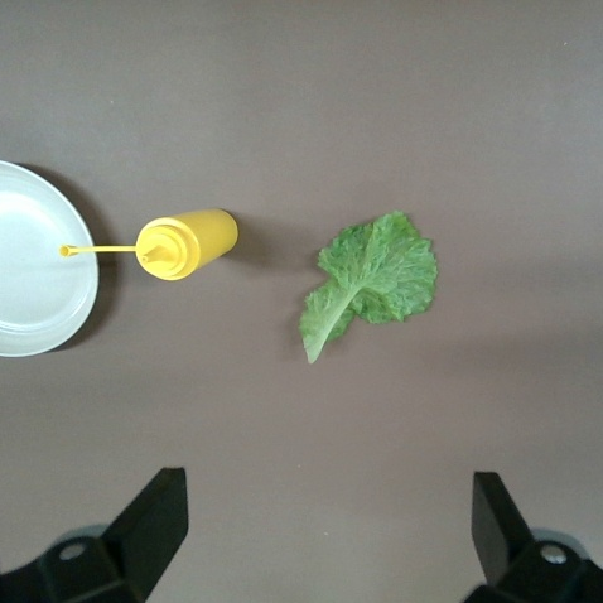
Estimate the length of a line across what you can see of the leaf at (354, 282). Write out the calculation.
True size ≈ 13.9 cm
Edges: (306, 305), (429, 249)
Size in pixels = √((429 - 306)² + (305 - 249)²) = 135 px
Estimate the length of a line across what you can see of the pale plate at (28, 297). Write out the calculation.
True size ≈ 18.9 cm
Edges: (29, 172), (29, 355)
Size in pixels = 355 - 172 = 183 px
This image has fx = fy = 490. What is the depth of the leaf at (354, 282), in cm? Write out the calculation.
Depth = focal length · true size / size in pixels = 490 · 13.9 / 135 = 50.5 cm
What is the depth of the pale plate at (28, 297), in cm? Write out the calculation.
Depth = focal length · true size / size in pixels = 490 · 18.9 / 183 = 50.6 cm
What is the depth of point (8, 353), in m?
0.510
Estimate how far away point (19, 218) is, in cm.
49.0
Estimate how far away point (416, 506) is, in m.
0.586
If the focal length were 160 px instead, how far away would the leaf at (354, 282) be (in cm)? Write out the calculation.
Depth = focal length · true size / size in pixels = 160 · 13.9 / 135 = 16.5 cm
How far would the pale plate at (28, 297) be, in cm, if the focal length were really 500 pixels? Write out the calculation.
Depth = focal length · true size / size in pixels = 500 · 18.9 / 183 = 51.6 cm
